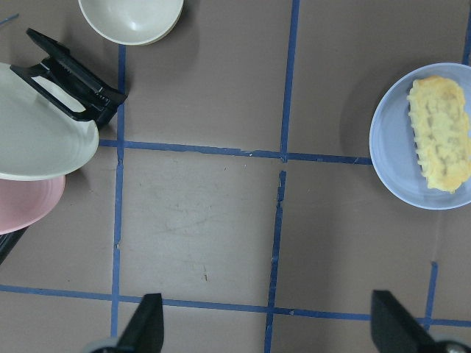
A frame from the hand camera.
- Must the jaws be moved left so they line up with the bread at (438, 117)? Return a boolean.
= false
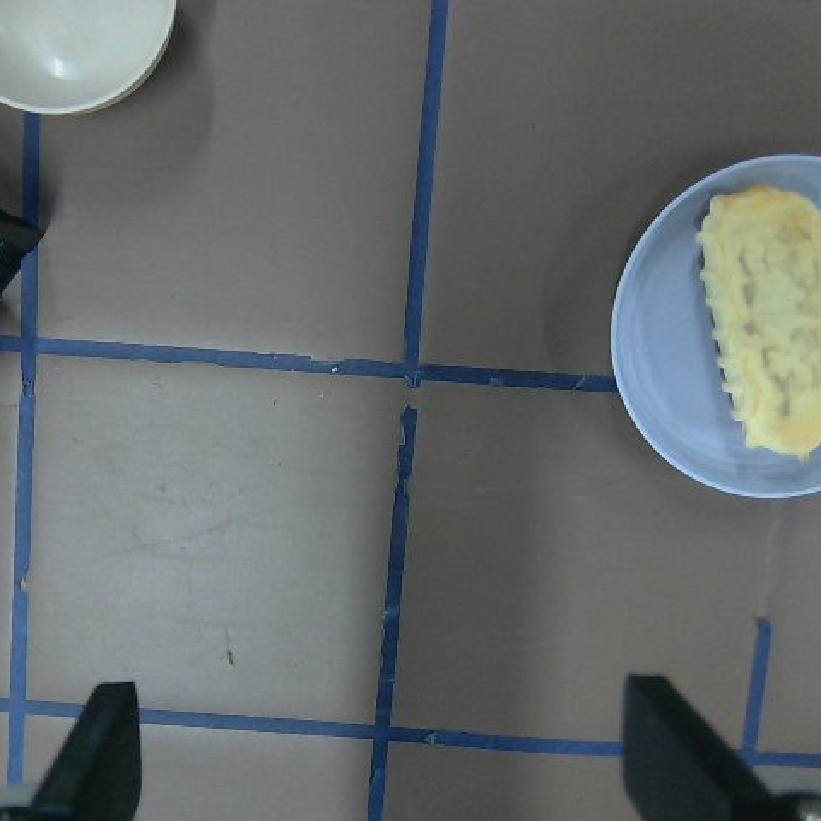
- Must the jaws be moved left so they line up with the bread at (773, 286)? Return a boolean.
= false
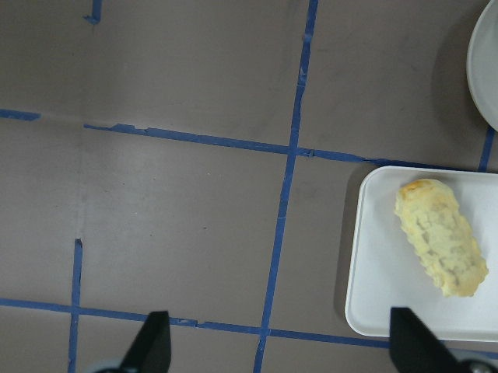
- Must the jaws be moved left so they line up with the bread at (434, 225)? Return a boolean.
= false
